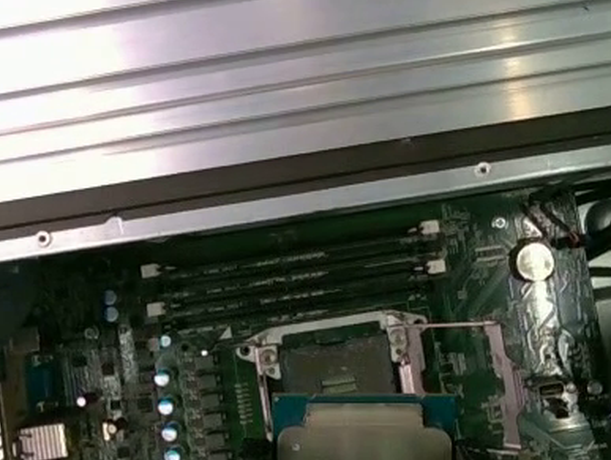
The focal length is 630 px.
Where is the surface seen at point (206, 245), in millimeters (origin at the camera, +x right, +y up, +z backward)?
(-54, -8, -343)

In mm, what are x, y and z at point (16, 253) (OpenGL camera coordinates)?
(-89, -7, -196)

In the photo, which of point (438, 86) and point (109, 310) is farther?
point (438, 86)

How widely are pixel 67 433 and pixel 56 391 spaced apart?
0.103 ft

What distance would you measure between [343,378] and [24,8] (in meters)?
0.291

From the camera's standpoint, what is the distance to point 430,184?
19.0 centimetres

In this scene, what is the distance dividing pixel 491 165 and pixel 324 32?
21.2cm

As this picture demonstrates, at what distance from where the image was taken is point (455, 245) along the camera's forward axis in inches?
13.26

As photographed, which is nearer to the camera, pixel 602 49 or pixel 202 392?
pixel 202 392

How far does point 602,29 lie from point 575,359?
194 mm

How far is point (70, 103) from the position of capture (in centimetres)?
37.7

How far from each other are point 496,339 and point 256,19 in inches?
9.09

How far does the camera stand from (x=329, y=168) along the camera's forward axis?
0.190 meters

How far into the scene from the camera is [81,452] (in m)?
0.338

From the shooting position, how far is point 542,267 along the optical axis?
329mm

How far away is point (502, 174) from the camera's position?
0.620ft

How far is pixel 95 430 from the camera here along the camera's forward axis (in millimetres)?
338

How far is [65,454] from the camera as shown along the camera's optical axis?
0.312 metres

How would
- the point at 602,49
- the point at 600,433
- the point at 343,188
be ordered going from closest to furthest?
the point at 343,188 < the point at 600,433 < the point at 602,49

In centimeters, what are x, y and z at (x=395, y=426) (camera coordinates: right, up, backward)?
(2.3, -4.9, -15.6)

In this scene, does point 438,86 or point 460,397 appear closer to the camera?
point 460,397

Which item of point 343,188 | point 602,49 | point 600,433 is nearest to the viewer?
point 343,188

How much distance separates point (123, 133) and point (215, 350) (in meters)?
0.140
